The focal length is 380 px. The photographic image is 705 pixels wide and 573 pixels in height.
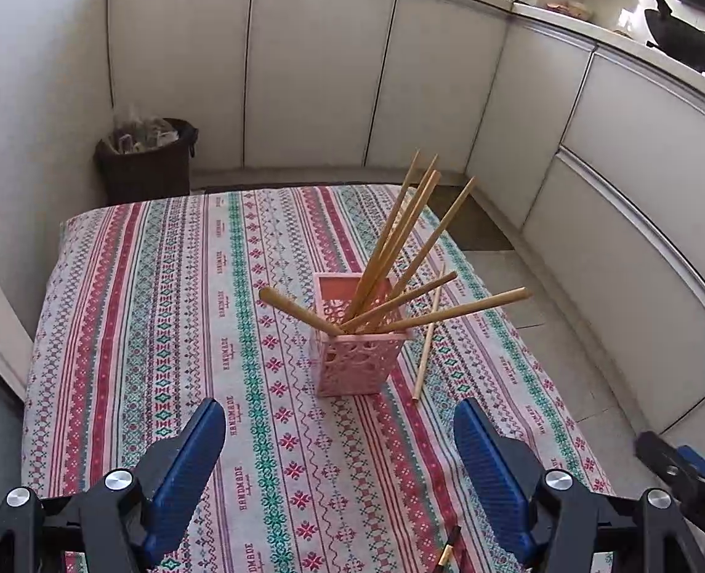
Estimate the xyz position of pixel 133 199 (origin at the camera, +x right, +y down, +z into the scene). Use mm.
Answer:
(-544, -225, 822)

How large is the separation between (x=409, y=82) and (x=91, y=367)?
1124 millimetres

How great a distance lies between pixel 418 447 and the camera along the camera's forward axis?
0.334 meters

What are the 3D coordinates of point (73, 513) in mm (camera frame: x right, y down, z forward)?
(-63, 50, 56)

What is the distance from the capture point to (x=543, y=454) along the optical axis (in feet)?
1.102

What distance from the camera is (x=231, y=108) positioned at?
0.978 metres

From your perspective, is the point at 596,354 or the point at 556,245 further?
the point at 556,245

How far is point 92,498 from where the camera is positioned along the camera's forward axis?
0.192ft

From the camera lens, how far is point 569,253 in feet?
2.989

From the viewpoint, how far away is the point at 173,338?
37.3 centimetres

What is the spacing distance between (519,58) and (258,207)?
3.229 feet

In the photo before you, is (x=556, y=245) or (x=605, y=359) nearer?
(x=605, y=359)

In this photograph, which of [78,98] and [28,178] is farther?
[78,98]

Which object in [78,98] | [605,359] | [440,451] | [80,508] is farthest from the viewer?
[605,359]

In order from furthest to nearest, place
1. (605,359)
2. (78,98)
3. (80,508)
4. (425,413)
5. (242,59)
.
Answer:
1. (242,59)
2. (605,359)
3. (78,98)
4. (425,413)
5. (80,508)

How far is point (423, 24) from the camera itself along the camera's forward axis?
0.923 meters

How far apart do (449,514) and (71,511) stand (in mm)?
313

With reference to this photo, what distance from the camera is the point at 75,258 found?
41.8cm

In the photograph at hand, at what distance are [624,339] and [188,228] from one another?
94.4 centimetres

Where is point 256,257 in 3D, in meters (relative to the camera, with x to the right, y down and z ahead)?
(-0.125, -0.038, 0.483)

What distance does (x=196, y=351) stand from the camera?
368mm

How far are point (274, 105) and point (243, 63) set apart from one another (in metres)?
0.164

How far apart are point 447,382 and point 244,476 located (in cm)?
23.1
